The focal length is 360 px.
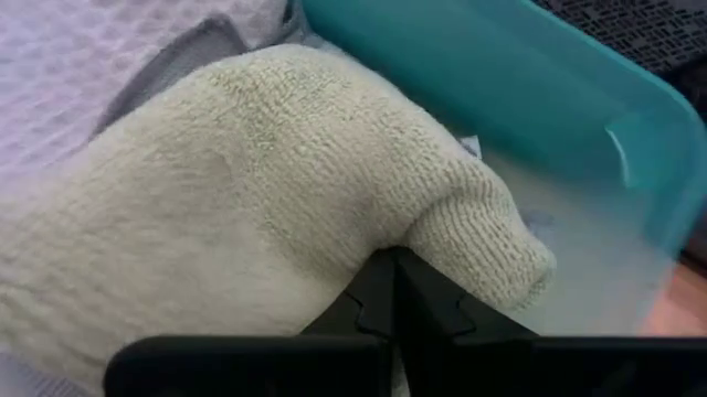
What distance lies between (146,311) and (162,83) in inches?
2.68

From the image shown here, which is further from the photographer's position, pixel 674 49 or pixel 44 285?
pixel 674 49

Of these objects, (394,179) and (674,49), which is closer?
(394,179)

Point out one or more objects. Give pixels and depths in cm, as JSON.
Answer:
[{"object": "pale green towel", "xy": [276, 189], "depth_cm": 9.6}]

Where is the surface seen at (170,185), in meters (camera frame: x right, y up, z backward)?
(-0.047, 0.004, -0.092)

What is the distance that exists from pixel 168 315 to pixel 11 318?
0.033m

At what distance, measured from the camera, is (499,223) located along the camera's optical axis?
0.093 meters

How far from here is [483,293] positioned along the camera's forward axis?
90mm

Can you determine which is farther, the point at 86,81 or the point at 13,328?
the point at 86,81

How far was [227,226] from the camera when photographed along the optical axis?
3.76 inches

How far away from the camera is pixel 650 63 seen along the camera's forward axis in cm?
15.1

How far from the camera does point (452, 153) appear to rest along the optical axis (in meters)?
0.093

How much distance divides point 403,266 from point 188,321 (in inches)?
2.20

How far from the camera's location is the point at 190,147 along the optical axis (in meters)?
0.092

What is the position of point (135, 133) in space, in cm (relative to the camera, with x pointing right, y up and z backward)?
(-5.7, 1.7, -9.2)

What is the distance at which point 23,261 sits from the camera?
83mm

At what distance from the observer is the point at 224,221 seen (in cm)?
9.6

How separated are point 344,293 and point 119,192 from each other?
0.206 ft
